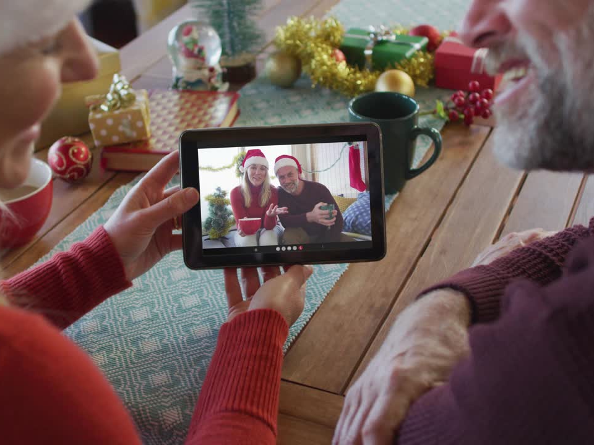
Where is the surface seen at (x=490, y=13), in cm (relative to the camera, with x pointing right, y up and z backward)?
(21, 23, -72)

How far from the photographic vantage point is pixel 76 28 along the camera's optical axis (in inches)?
20.2

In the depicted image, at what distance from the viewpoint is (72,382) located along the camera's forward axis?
476 mm

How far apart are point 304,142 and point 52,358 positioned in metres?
0.52

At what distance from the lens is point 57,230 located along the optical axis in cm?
110

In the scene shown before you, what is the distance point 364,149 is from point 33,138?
0.48 m

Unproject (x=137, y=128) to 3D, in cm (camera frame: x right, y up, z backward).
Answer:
(-31, 18, -126)

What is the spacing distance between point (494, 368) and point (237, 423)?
0.30 m

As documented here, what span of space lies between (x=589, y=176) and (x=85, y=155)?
36.6 inches

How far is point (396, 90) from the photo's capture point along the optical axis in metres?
1.37

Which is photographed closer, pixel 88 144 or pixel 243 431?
pixel 243 431

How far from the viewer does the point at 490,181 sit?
1194 mm

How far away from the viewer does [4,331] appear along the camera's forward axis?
45cm

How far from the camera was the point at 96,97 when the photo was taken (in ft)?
4.25

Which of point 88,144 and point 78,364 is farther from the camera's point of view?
point 88,144

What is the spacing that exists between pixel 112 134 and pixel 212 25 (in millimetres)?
459

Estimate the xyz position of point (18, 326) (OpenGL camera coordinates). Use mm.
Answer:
(-203, -76, -464)

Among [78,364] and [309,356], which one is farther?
[309,356]

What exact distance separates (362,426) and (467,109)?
2.83 ft

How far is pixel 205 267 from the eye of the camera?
0.91 meters

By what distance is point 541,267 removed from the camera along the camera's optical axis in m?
0.86

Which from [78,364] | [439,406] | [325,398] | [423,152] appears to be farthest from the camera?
[423,152]

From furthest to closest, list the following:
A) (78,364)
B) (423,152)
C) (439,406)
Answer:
1. (423,152)
2. (439,406)
3. (78,364)
